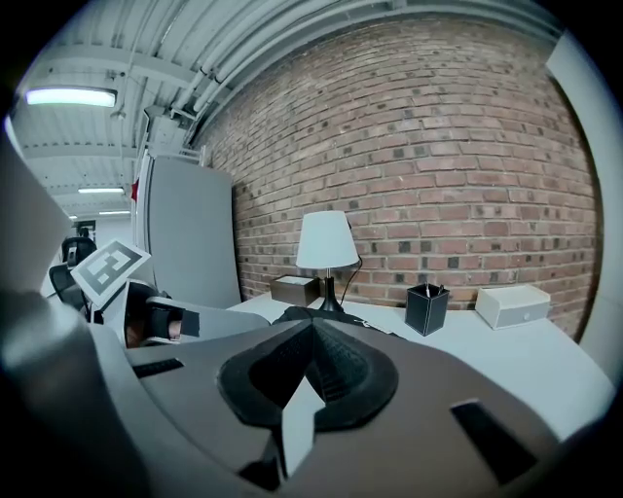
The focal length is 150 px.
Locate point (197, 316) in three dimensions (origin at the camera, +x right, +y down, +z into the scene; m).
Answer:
(-0.088, 0.052, 0.088)

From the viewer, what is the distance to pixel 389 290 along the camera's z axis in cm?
52.5

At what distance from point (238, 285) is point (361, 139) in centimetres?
109.5

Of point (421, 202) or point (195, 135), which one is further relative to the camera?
point (195, 135)

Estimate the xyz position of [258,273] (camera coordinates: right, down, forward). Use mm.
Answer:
(-355, 169, 909)

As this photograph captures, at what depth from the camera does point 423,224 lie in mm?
445

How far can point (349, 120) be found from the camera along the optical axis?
0.522 m

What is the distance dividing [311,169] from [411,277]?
2.071 feet

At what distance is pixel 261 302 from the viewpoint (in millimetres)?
641

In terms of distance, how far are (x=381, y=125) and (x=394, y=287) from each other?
0.651 meters

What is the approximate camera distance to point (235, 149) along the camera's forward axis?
957mm

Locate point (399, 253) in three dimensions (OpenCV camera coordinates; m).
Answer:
(0.318, 0.021, 0.498)

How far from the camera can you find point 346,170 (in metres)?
0.566

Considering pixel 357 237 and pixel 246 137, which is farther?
pixel 246 137

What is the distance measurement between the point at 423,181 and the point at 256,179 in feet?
2.890

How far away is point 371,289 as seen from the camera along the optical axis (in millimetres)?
562

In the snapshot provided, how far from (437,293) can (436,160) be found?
1.484 ft

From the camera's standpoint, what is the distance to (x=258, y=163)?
82.7cm

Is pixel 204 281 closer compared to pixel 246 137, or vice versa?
pixel 204 281

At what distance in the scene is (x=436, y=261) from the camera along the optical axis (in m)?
0.432

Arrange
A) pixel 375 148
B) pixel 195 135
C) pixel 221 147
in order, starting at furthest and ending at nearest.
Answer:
pixel 195 135 → pixel 221 147 → pixel 375 148

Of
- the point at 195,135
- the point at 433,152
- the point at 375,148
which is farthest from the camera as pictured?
the point at 195,135

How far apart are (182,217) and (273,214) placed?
50.0cm
